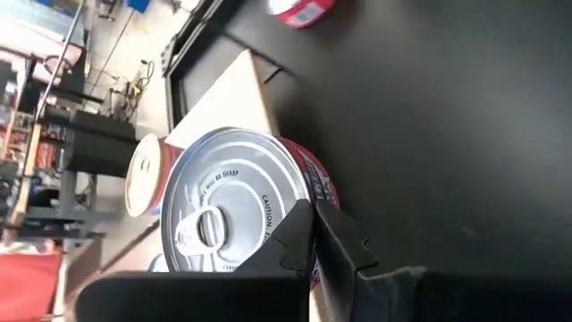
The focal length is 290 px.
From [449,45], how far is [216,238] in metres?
0.194

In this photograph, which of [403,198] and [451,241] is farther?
[403,198]

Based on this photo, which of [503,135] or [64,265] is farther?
[64,265]

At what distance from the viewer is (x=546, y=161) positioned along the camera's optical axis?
0.150 m

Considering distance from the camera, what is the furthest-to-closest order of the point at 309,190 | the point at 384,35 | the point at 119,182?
the point at 119,182 > the point at 384,35 > the point at 309,190

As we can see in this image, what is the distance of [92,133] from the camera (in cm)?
300.7

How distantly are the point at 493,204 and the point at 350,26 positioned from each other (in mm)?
187

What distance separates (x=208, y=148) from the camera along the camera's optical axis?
0.458ft

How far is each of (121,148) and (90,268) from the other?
4.965ft

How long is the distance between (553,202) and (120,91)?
4435 mm

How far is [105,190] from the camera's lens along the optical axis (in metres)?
3.465

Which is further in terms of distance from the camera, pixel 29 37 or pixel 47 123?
pixel 29 37

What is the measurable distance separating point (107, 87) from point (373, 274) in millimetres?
4849

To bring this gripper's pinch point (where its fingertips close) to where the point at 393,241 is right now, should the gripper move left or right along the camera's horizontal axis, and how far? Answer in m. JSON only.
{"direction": "right", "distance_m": 0.062}

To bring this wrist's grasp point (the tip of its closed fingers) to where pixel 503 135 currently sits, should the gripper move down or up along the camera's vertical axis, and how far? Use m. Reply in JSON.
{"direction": "up", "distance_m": 0.036}

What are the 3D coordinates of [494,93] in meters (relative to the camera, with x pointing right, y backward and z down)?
(0.124, -0.172, -0.042)

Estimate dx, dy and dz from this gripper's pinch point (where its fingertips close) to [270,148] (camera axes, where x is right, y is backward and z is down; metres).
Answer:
(-0.018, -0.015, -0.026)

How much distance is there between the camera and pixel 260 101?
26.4 centimetres

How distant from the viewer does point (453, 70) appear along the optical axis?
191mm

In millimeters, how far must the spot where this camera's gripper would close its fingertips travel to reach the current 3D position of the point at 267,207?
23

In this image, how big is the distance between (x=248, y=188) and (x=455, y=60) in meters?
0.164

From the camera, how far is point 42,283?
3602 millimetres

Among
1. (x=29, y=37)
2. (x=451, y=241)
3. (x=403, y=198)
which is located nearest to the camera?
(x=451, y=241)

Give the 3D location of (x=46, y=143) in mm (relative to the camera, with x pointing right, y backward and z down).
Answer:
(-2619, -3118, -225)

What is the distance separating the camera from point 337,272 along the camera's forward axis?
7.3cm

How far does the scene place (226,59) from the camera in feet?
1.328

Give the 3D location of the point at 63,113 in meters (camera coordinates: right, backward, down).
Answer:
(-2.653, -3.400, -0.605)
